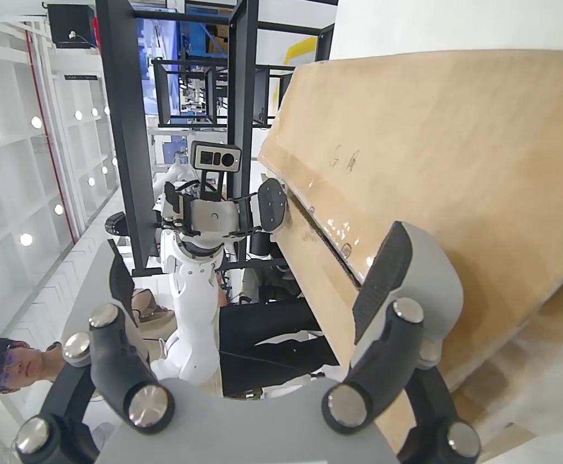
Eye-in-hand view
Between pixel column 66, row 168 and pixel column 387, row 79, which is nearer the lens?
Pixel column 387, row 79.
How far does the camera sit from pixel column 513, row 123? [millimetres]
96 mm.
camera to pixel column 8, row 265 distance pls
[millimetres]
3755 mm.
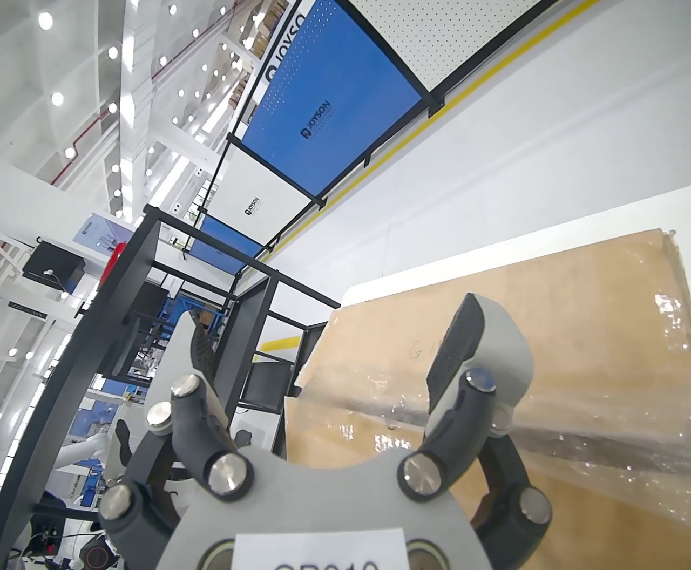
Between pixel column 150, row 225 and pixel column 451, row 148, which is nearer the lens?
Pixel column 150, row 225.
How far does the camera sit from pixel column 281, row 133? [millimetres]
1854 mm.
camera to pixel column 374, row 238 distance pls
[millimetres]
1487 mm.
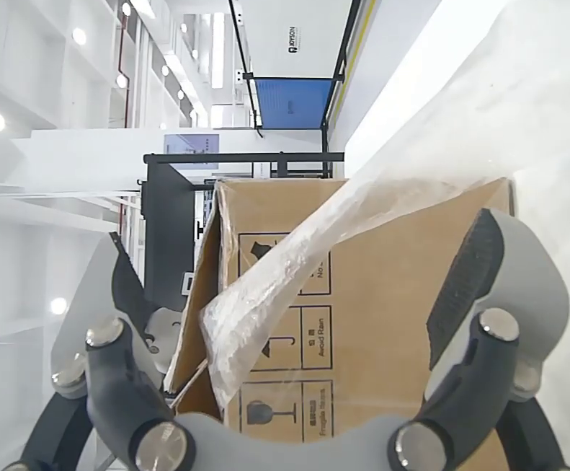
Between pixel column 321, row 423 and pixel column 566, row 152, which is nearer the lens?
Pixel column 566, row 152.
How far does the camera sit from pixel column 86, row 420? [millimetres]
82 mm.
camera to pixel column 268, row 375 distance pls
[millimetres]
184 mm.
